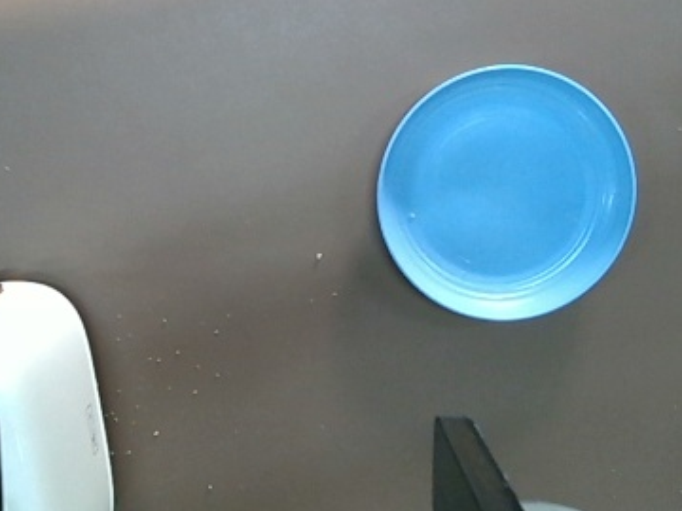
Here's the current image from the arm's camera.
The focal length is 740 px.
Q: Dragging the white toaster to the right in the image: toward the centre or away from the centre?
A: toward the centre
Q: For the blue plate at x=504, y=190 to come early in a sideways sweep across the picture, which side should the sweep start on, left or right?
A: right
